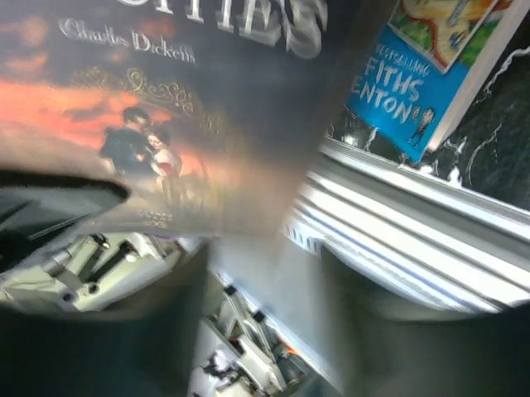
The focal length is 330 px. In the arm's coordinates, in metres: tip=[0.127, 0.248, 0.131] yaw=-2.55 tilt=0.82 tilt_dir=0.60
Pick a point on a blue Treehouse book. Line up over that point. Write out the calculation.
Blue Treehouse book: pixel (431, 66)
Spot straight below the gripper: (409, 129)
Offset right in the picture ≈ 0.012 m
Offset up in the picture ≈ 0.058 m
Picture right, in the arm's axes = (cos(yaw), sin(yaw)) = (cos(-2.55), sin(-2.55)) = (-0.830, -0.558)
Picture up, in the arm's axes = (-sin(yaw), cos(yaw)) = (0.558, -0.830)
Move = offset right × picture right + offset up × picture up = 0.012 × (-0.830, -0.558) + 0.058 × (0.558, -0.830) = (0.022, -0.055) m
Target = tip + move = (0.127, 0.248) + (0.022, -0.055) = (0.149, 0.193) m
Length of the move = √(0.022² + (-0.055)²) = 0.059 m
Lined up to begin with (within 0.02 m)? 0.059 ≥ 0.02, so no
